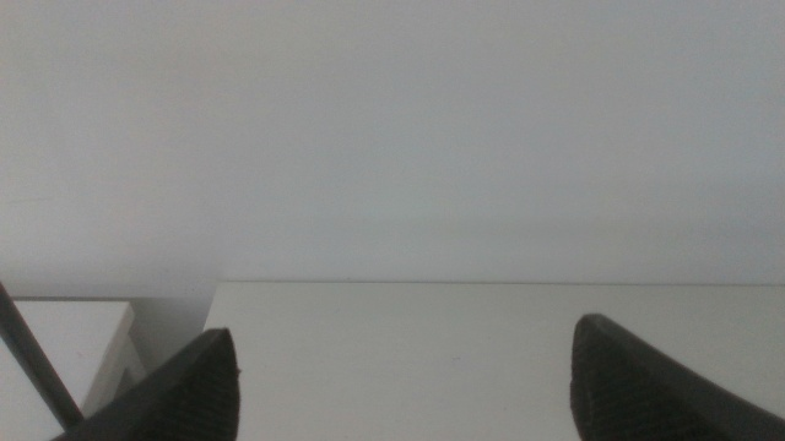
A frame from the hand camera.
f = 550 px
For a straight-on approach to the thin dark rod, shift the end effector 27.2 centimeters to the left and 22.7 centimeters down.
